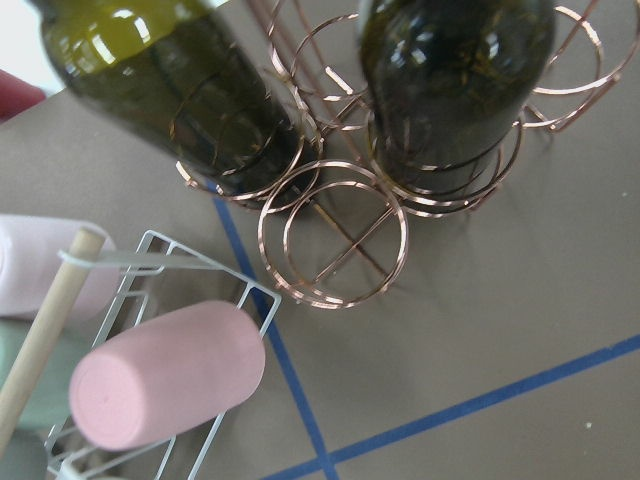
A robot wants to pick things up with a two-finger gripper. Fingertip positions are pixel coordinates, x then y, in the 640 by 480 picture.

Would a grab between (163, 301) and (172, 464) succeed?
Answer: Yes

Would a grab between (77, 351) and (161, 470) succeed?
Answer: No

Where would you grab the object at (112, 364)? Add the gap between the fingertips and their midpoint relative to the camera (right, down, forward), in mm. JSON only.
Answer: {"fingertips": [[144, 453], [154, 311]], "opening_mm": 79, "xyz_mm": [-97, 79, 263]}

